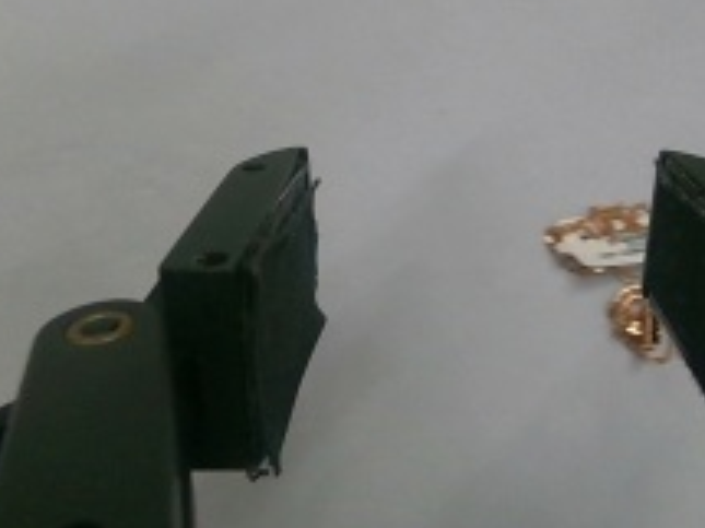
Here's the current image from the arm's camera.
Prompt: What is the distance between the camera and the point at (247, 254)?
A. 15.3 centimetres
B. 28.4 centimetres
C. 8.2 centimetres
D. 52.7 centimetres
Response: C

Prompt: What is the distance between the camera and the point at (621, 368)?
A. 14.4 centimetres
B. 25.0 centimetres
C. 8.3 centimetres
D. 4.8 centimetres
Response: A

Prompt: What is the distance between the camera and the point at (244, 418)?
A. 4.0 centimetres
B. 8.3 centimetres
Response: B

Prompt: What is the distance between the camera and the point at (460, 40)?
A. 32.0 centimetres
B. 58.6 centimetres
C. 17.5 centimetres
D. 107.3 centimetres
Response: C

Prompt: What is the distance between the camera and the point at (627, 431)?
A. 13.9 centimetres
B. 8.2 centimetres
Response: A

